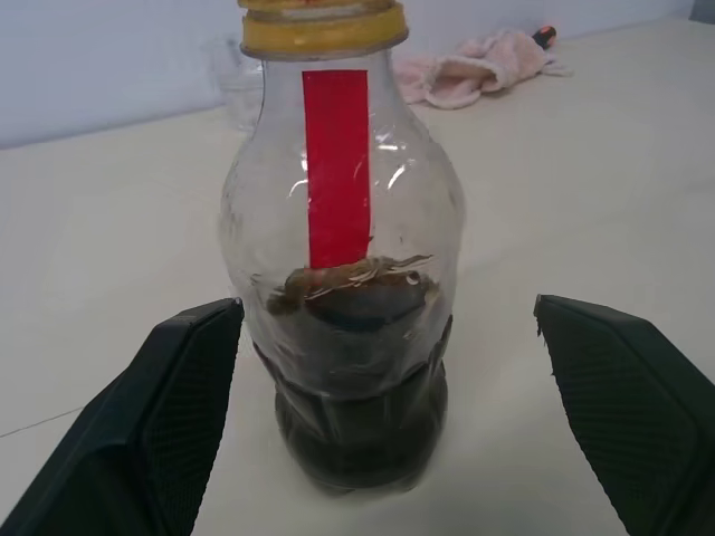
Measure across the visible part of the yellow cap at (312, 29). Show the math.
Physical size: about 2.8 cm
Edge pixels: (244, 29), (407, 29)
Size in pixels = 407 - 244 = 163 px
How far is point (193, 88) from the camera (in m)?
0.480
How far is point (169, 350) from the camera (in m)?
0.070
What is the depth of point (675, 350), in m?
0.068
